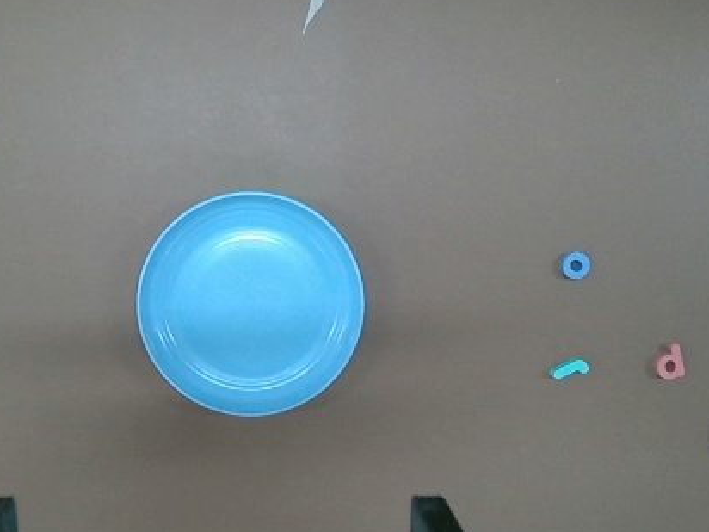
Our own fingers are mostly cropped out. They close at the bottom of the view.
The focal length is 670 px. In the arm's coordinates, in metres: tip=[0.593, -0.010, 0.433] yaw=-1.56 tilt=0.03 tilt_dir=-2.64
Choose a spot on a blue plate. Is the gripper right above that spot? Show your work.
Blue plate: pixel (250, 286)
Going straight down, the gripper lands at: (239, 271)
Error right in the image ≈ 0.010 m
Error up in the image ≈ -0.014 m
Image right, in the arm's axes = (cos(yaw), sin(yaw)) = (cos(-1.56), sin(-1.56)) = (0.011, -1.000)
Image up, in the arm's axes = (-sin(yaw), cos(yaw)) = (1.000, 0.011)
Move = error right × image right + error up × image up = 0.010 × (0.011, -1.000) + (-0.014) × (1.000, 0.011) = (-0.014, -0.010) m
New position = tip + move = (0.593, -0.010) + (-0.014, -0.010) = (0.579, -0.020) m
Length of the move = √((-0.014)² + (-0.010)²) = 0.017 m
Lined up (within 0.02 m)? 0.017 < 0.02, so yes
